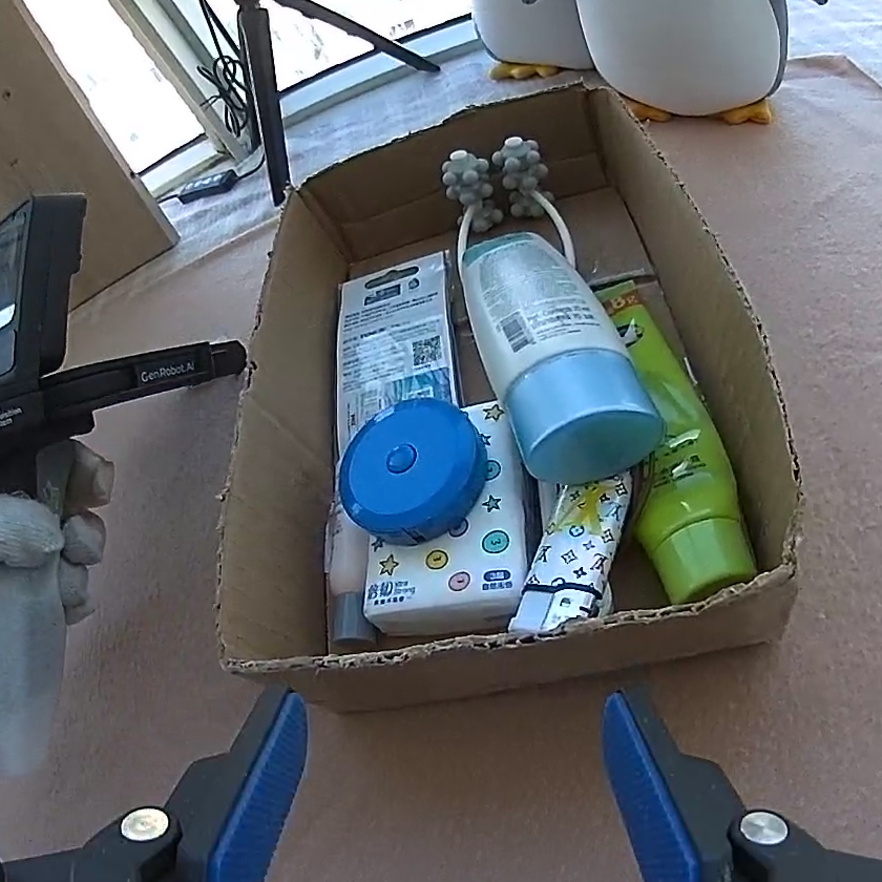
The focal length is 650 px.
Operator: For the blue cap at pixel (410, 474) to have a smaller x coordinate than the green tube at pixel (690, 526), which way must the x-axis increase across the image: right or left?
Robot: Right.
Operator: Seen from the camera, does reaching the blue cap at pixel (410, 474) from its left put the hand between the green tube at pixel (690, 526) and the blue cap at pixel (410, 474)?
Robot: No.
